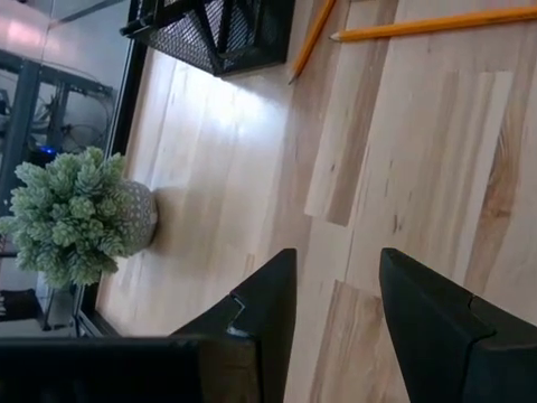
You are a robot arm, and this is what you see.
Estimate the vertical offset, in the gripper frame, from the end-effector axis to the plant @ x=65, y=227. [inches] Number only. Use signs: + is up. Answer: -3
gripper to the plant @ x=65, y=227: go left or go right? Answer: left
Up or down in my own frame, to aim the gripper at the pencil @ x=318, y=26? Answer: up
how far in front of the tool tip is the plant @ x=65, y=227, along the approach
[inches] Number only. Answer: 9
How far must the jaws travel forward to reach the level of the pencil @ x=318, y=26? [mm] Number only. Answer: 234
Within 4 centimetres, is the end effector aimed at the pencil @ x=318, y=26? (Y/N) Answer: N
